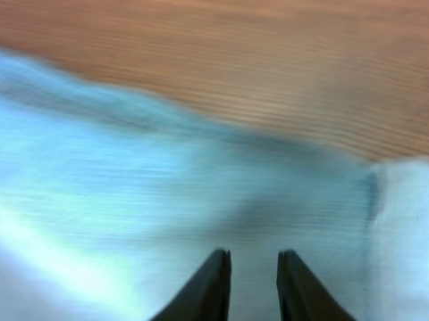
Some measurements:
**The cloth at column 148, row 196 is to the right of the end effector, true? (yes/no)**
No

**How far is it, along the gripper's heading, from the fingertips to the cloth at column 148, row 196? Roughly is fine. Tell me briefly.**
0.09 metres along the approach axis.

